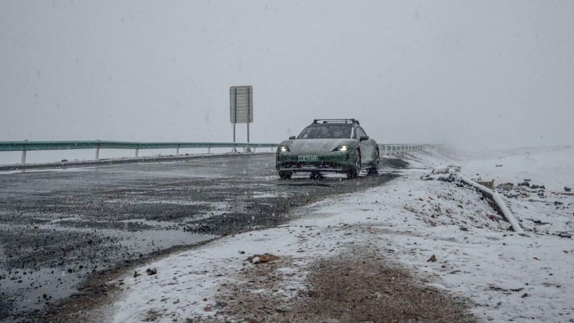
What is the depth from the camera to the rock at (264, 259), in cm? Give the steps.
Edges: (245, 260), (278, 256)
Actual size across the view ≈ 27.1 cm
Size in the image = √((278 - 245)² + (260 - 256)²) = 33 px
Focal length ≈ 450 px
Depth = focal length · actual size / size in the image = 450 · 27.1 / 33 = 369.5 cm
